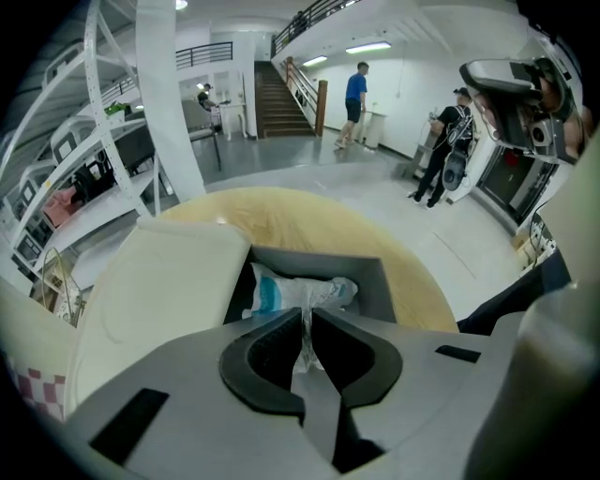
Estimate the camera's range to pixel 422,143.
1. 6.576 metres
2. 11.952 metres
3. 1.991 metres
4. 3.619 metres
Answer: 3. 1.991 metres
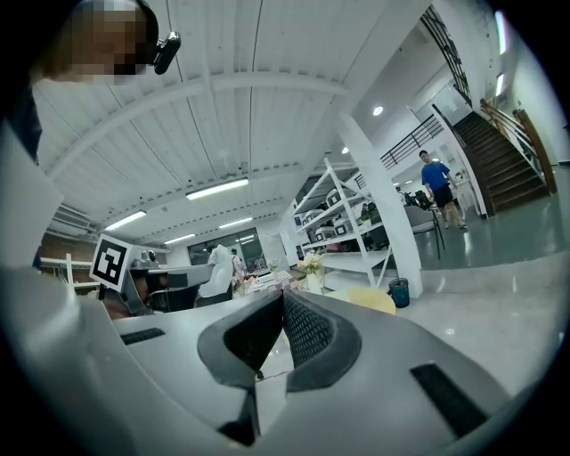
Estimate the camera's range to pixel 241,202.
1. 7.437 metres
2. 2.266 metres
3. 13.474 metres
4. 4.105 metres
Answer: 4. 4.105 metres
